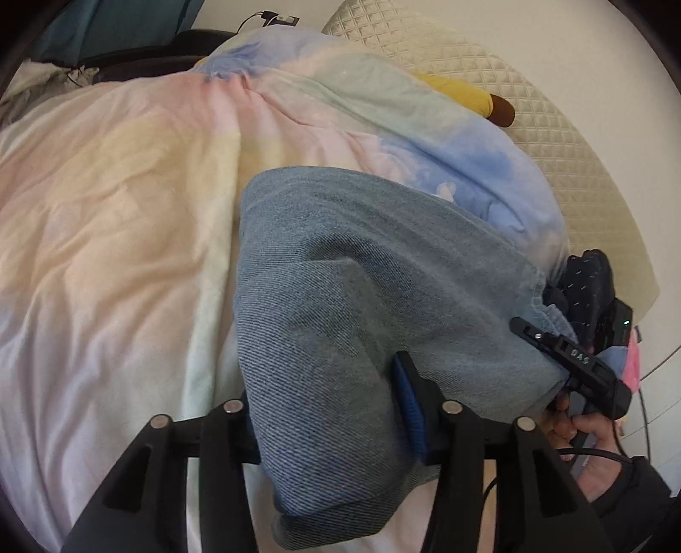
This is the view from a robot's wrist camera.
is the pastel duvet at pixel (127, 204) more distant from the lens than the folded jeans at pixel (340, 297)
yes
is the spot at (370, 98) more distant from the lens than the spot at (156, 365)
yes
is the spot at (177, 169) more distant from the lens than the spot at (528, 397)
yes
